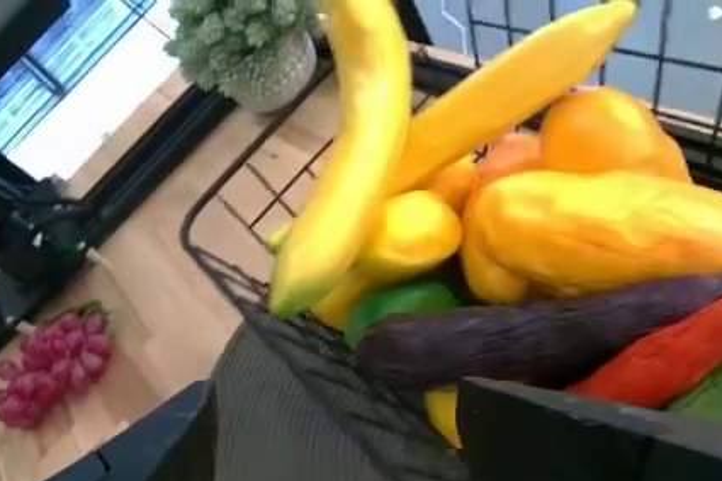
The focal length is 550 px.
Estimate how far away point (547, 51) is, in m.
0.255
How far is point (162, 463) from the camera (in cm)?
7.0
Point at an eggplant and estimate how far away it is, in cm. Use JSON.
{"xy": [569, 327], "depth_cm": 21.4}
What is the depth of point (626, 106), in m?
0.256
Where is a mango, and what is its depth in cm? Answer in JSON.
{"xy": [634, 230], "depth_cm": 20.3}
